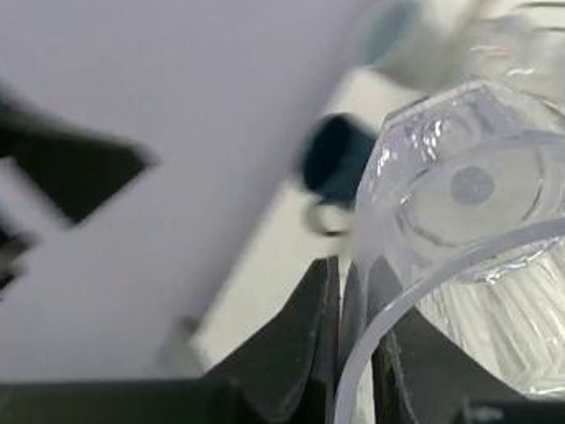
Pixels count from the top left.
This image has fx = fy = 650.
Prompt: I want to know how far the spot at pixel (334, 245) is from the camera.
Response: 0.690 m

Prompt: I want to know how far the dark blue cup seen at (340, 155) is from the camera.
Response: 0.670 m

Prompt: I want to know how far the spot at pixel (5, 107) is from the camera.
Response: 0.316 m

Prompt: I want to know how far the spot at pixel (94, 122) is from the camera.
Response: 0.765 m

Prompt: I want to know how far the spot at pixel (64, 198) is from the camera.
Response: 0.321 m

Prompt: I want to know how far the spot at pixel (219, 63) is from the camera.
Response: 0.800 m

